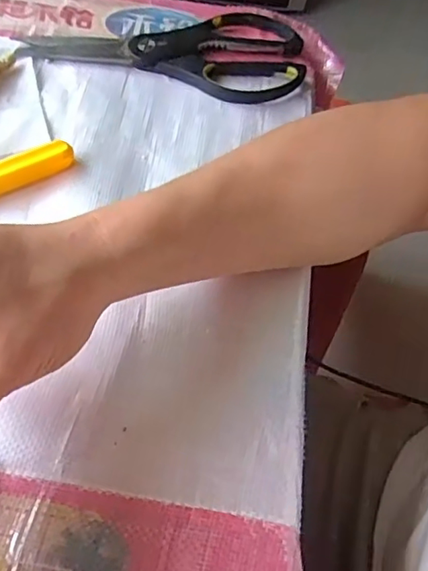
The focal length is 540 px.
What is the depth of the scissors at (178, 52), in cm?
42.1
